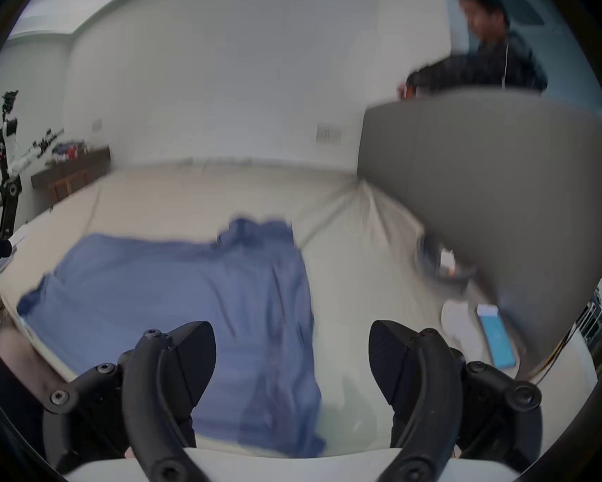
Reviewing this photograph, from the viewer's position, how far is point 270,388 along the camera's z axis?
0.205m

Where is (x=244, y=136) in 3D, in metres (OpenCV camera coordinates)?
(-0.403, -0.749, 1.254)

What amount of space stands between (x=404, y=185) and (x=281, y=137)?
0.929 meters

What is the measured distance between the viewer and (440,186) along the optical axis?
1.719ft

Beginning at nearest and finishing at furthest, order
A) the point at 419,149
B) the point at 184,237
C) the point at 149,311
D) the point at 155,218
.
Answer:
the point at 149,311, the point at 184,237, the point at 155,218, the point at 419,149

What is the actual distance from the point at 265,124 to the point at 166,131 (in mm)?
805

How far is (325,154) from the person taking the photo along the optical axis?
1352 millimetres

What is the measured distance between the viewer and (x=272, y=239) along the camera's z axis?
1.554 ft

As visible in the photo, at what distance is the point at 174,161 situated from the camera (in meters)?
1.296

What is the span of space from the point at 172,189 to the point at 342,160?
3.750ft

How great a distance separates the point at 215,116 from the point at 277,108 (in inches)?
17.71

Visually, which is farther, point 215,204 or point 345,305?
point 215,204

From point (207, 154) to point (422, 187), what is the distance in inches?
55.56

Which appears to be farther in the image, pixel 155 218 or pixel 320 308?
pixel 155 218

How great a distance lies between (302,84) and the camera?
107.7 centimetres

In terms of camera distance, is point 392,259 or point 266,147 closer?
point 392,259

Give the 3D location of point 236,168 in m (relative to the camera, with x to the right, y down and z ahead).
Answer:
(-0.393, -0.444, 1.126)

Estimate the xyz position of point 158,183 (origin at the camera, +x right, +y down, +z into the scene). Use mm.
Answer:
(-742, -300, 831)

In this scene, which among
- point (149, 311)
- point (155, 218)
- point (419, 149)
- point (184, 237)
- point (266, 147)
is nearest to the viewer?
point (149, 311)

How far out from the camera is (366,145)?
3.851 feet

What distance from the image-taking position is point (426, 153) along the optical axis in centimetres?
58.2

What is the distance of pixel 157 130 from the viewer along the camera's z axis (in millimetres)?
1140

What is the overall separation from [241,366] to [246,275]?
0.177 meters
